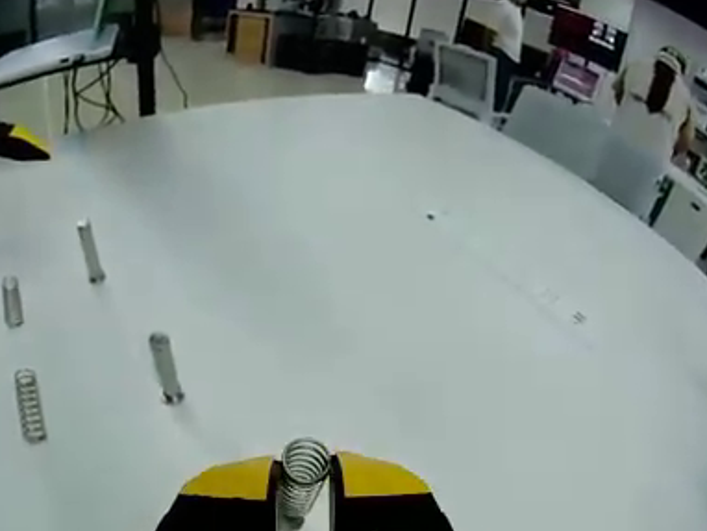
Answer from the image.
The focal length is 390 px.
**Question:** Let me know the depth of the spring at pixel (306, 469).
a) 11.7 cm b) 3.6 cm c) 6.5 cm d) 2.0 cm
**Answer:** a

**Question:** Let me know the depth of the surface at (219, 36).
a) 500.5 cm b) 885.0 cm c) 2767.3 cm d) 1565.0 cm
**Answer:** a

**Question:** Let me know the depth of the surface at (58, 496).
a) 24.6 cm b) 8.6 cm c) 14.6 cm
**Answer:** c

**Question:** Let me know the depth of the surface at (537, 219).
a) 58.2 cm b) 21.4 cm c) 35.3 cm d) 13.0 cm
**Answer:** a

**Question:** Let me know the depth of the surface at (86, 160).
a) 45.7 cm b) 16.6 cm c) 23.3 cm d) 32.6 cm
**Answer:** a

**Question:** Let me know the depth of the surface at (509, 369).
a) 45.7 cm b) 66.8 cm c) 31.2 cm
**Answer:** c

